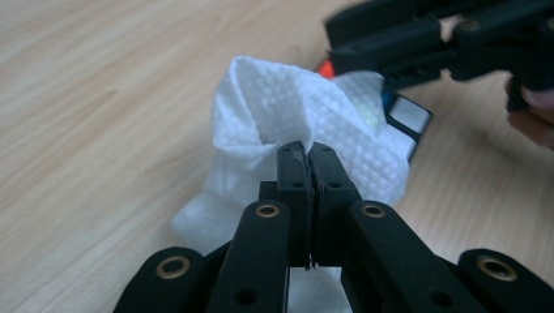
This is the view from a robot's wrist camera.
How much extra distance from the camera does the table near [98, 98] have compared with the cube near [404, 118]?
I'd say 50 mm.
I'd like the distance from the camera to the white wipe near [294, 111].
Maybe 88 mm.
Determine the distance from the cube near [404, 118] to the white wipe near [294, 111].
Just about 62 mm.
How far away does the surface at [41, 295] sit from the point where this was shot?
It's roughly 125 mm from the lens.
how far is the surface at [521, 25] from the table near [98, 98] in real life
Roughly 206 mm.
